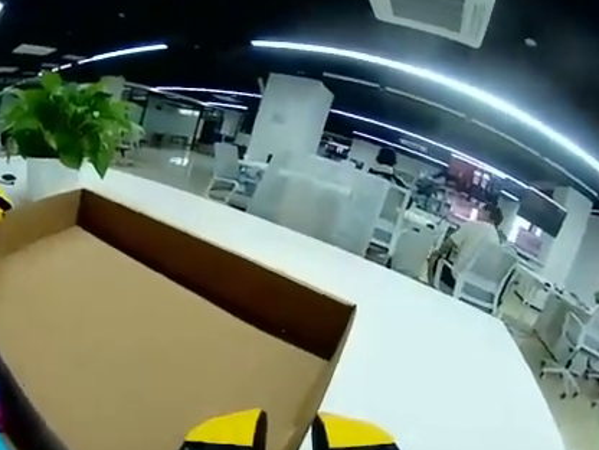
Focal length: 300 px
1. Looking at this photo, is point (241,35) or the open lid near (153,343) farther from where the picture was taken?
point (241,35)
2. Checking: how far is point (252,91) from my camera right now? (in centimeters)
about 437.7 cm
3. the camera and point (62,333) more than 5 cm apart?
yes
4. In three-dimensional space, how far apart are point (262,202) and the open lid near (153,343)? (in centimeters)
about 96.9 cm
